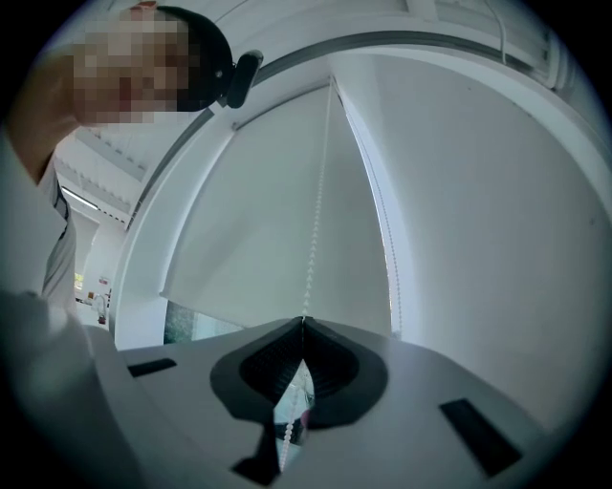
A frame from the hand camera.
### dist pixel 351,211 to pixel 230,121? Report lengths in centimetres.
122.6 cm.

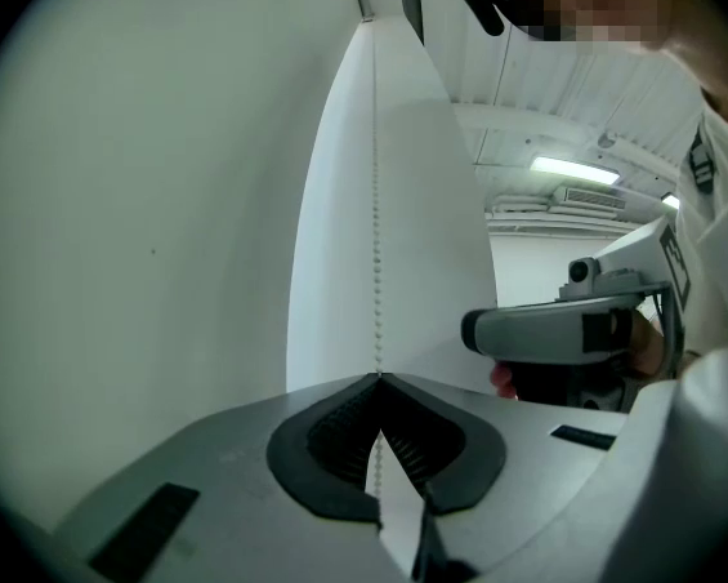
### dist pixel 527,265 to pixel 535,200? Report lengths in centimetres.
88.0 cm.

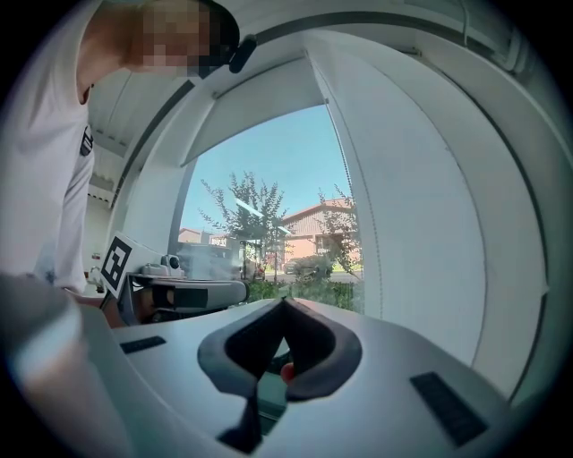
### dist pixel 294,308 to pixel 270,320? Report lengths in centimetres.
1.9 cm.

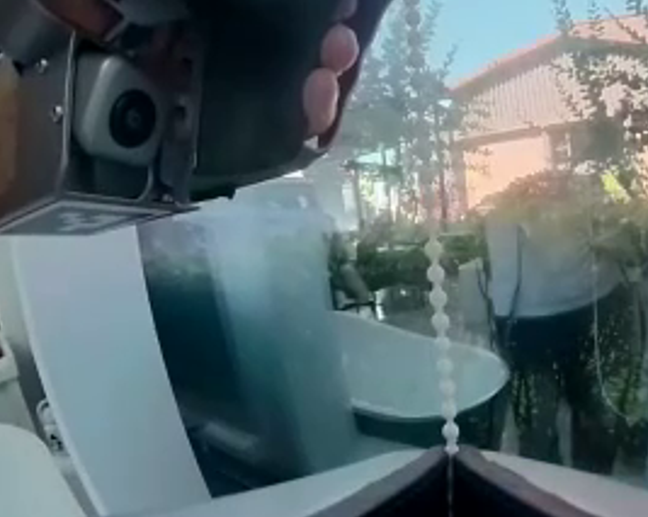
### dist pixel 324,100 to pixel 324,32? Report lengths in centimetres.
2.2 cm.

